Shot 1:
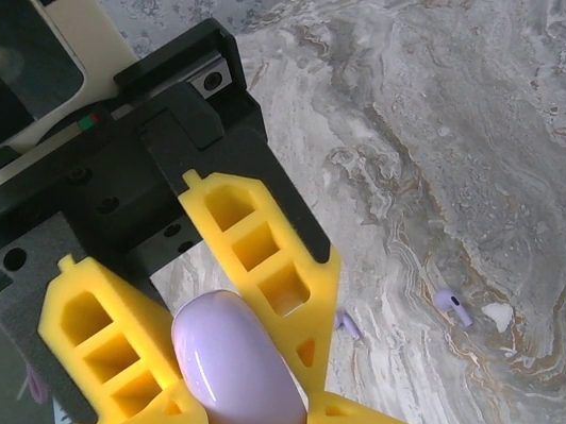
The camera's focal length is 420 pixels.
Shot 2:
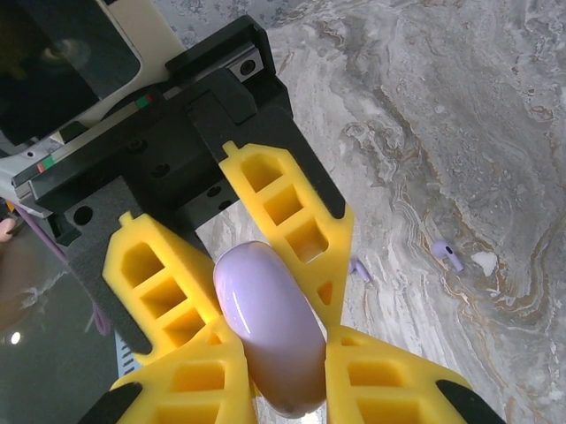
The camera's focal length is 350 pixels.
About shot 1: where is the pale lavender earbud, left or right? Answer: right
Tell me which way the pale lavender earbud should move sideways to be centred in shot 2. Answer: left
